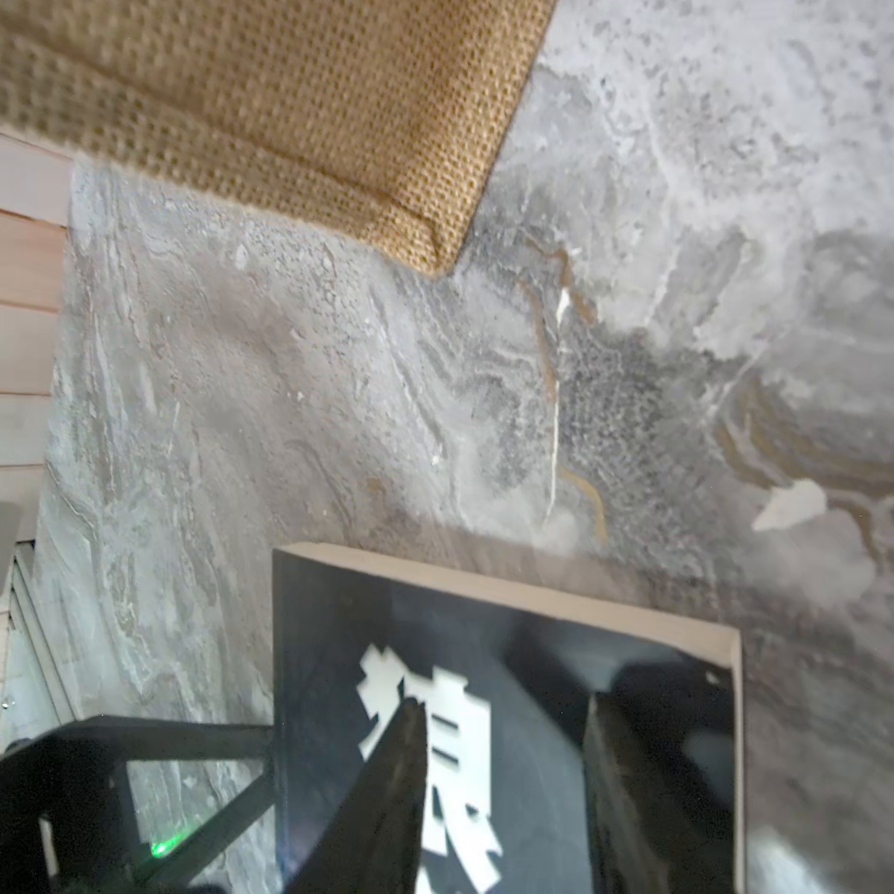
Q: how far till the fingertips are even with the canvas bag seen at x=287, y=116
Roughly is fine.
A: 0.06 m
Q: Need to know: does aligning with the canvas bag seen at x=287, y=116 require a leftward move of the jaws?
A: yes
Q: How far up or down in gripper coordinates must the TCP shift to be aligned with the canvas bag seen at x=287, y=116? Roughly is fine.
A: up 0.10 m
